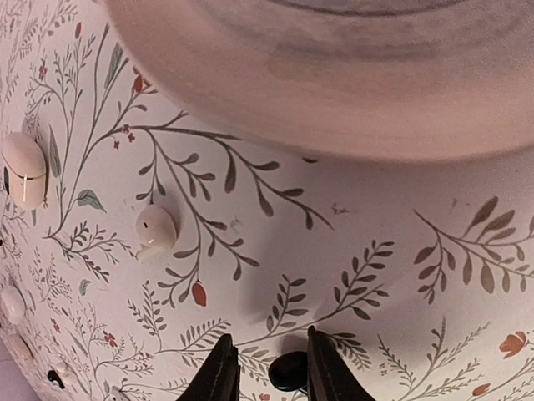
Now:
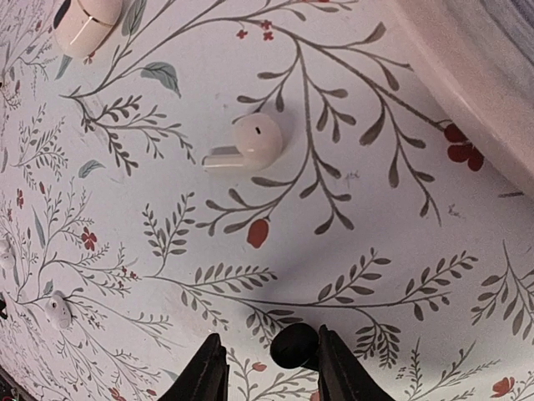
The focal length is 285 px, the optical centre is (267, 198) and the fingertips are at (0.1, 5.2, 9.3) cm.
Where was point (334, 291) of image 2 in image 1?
[276, 321]
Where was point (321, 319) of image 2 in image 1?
[281, 345]
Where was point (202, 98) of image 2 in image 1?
[118, 207]
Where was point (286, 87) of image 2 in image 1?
[159, 173]
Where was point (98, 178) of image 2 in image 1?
[92, 291]
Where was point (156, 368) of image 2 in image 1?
out of view
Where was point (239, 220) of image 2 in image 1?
[183, 289]
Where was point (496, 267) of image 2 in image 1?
[422, 239]
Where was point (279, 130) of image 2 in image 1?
[166, 213]
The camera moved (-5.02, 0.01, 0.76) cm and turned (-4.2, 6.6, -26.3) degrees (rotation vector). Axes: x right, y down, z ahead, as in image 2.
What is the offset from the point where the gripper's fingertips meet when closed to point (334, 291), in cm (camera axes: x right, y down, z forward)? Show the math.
Same point in image 1: (276, 321)
Lens distortion: small
Without the rotation = (276, 321) rotated by (4.2, -6.6, 26.3) degrees = (194, 283)
Shift in x = 194 − 334 = -140 px
Pixels from centre = 194 − 267 = -73 px
Depth = (focal length × move right − pixels from centre × move ahead) / shift = (285 × (-5.02) − (-73) × 0.76) / (-140) = (-1430.7 − (-55.48)) / (-140) = -1375.22 / (-140) = 9.8 cm
Right of the camera ≈ 2.4 cm
Down from the camera ≈ 3.4 cm
From the fingertips = (right, down, depth) − fingertips = (2.4, 3.4, 9.8) − (0.1, 5.2, 9.3) = (2.3, -1.8, 0.5) cm
Is that point where the fingertips would close? maybe
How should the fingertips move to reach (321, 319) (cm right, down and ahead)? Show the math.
Same point in image 1: (281, 345)
Lens distortion: large, but it has little effect on this depth
Without the rotation = (281, 345) rotated by (4.2, -6.6, 26.3) degrees = (189, 306)
Shift in x = 189 − 321 = -132 px
Pixels from centre = 189 − 267 = -78 px
Depth = (focal length × move right − pixels from centre × move ahead) / shift = (285 × (-5.02) − (-78) × 0.76) / (-132) = (-1430.7 − (-59.28)) / (-132) = -1371.42 / (-132) = 10.4 cm
Right of the camera ≈ 2.1 cm
Down from the camera ≈ 4.7 cm
From the fingertips = (right, down, depth) − fingertips = (2.1, 4.7, 10.4) − (0.1, 5.2, 9.3) = (2.0, -0.5, 1.1) cm
Is that point where the fingertips would close? maybe
